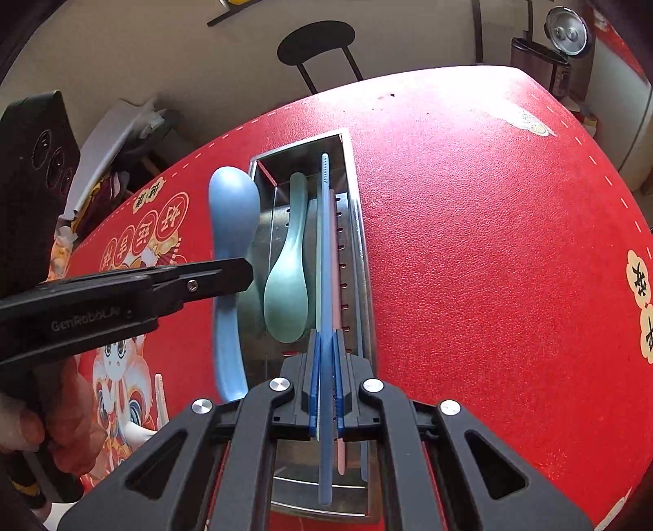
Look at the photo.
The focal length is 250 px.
Q: Ranking the surface at (x=445, y=281) and the surface at (x=332, y=123) by distance from the camera, which comes out farther?
A: The surface at (x=332, y=123) is deeper.
Q: Quick check: how far is the surface at (x=332, y=123) from the surface at (x=445, y=281)?
A: Best guess: 22.5 centimetres.
Q: How long would a straight line from the surface at (x=206, y=337) to the surface at (x=219, y=273) be?
A: Roughly 12.8 centimetres.
